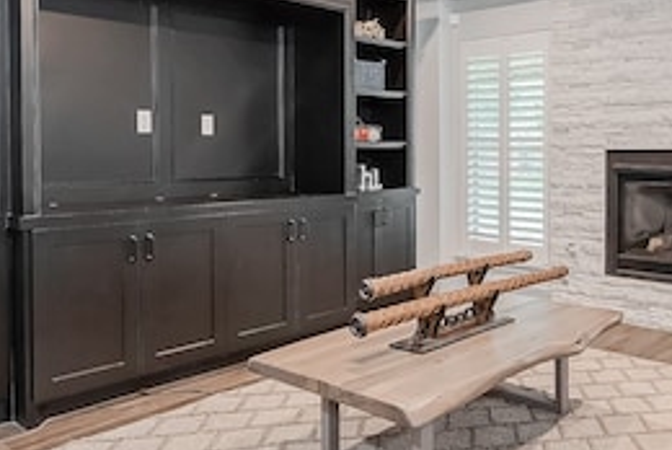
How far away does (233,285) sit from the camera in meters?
3.71

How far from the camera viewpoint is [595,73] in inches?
173

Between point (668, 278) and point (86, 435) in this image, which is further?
point (668, 278)

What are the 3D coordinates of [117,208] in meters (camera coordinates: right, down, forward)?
(-1.02, -0.11, 3.41)

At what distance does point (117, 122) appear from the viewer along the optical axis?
3.74 metres

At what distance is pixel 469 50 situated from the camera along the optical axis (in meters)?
5.24

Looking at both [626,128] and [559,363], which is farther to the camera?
[626,128]

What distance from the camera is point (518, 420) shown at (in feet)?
9.73

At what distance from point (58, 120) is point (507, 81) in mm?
3108

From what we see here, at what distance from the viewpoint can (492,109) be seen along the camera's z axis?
16.9 ft

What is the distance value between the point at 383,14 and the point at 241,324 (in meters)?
2.61

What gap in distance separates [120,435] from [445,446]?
51.4 inches

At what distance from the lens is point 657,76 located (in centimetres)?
409

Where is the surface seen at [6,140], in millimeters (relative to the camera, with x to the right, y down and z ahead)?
(-1364, -378, 3006)

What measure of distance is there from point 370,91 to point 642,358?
7.79 ft

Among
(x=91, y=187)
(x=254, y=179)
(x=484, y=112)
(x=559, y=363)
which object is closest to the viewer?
(x=559, y=363)

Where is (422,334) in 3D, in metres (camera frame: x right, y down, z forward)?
(0.33, 0.38, 2.59)

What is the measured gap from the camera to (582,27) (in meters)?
4.41

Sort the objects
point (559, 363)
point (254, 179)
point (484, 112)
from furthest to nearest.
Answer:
point (484, 112) > point (254, 179) > point (559, 363)

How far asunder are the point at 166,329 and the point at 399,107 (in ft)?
8.30

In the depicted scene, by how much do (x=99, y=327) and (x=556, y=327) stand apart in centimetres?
197

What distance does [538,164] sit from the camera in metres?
4.91

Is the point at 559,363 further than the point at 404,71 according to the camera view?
No
